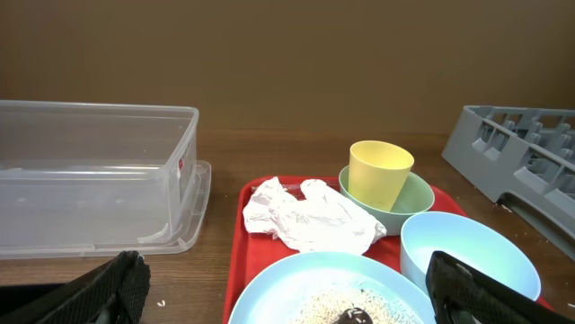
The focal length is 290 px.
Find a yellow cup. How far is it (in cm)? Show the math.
Pixel: (374, 169)
Edges: (349, 159), (402, 185)
Apparent span = √((402 - 349)² + (185 - 159)²) = 59 px
Actual span ≈ 6.9 cm
Distance = focal length · actual span / apparent span = 290 · 6.9 / 59 = 33.9 cm
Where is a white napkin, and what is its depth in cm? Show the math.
Pixel: (320, 223)
Edges: (243, 212), (374, 218)
Apparent span = √((374 - 243)² + (218 - 212)²) = 131 px
Actual span ≈ 15.4 cm
Distance = focal length · actual span / apparent span = 290 · 15.4 / 131 = 34.1 cm
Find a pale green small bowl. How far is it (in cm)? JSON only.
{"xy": [416, 198], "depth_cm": 37.9}
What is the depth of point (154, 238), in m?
0.31
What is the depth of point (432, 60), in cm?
58.2
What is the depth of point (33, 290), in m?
0.22
